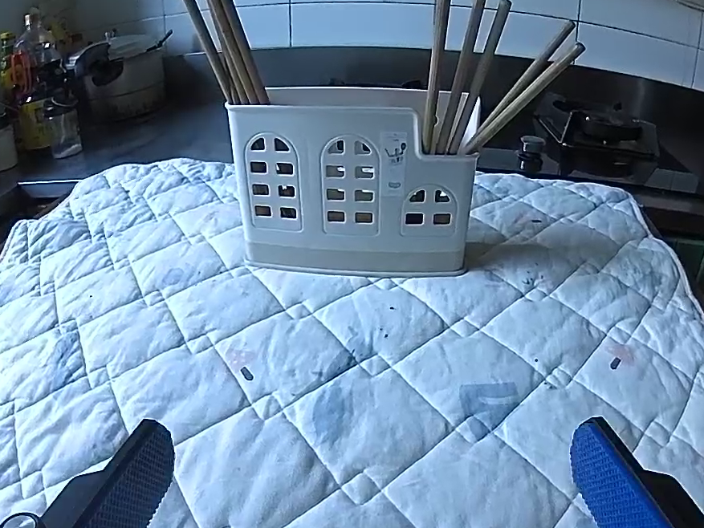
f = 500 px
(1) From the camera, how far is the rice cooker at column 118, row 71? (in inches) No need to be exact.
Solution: 34
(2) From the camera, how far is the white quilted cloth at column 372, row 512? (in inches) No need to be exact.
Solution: 9
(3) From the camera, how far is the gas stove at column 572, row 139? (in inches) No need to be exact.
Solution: 31
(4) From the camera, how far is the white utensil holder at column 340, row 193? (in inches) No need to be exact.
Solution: 15
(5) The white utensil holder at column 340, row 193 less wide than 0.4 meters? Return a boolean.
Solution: true
